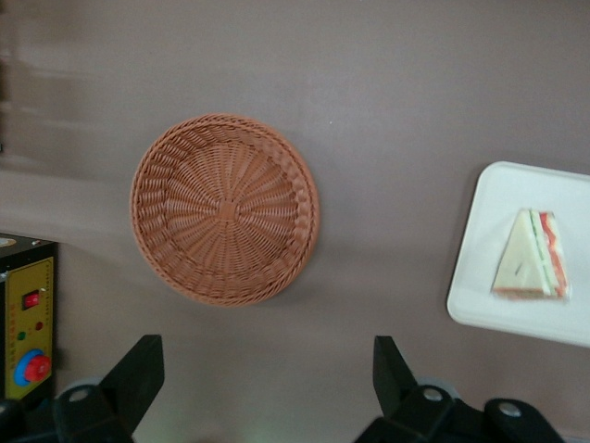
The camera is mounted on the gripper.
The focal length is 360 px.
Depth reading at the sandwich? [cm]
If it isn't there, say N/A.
56.2
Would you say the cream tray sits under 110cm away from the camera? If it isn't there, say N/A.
yes
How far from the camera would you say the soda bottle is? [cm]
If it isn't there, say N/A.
N/A
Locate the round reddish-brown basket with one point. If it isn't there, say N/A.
[226, 208]
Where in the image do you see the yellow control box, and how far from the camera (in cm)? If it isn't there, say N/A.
[27, 323], 57.6cm
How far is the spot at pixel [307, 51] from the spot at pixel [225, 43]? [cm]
12.6
